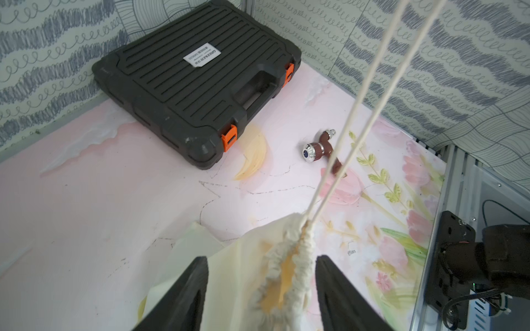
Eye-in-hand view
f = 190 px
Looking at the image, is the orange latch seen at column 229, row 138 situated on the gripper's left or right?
Left, as far as I can tell.
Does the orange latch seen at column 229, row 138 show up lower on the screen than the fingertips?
No.
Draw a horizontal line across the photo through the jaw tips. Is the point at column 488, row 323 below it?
Yes.
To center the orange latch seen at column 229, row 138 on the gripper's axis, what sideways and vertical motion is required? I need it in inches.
The gripper should go 2.4 in to the left and 1.3 in down.
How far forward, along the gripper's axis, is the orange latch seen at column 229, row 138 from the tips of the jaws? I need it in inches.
Around 10.5 in to go.
